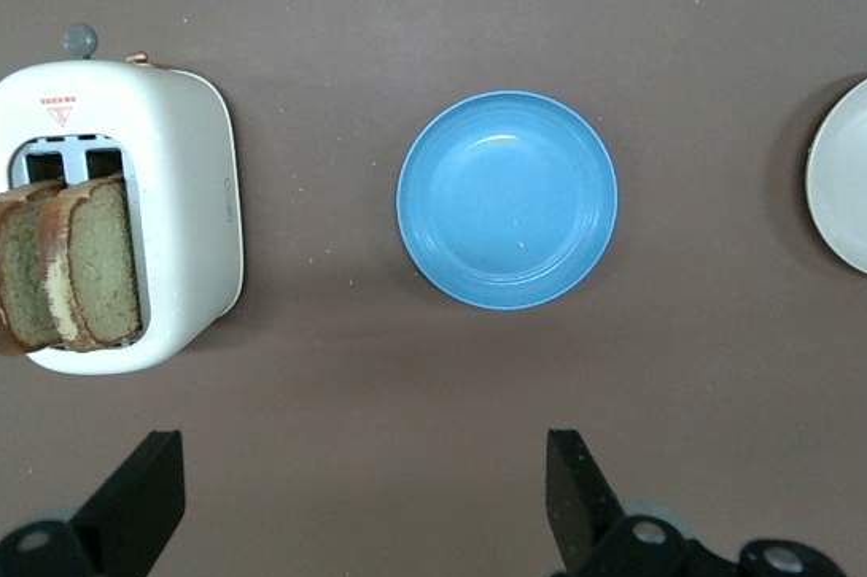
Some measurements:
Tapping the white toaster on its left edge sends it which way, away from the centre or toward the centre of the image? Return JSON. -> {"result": "toward the centre"}
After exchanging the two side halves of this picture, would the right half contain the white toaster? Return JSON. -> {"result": "yes"}
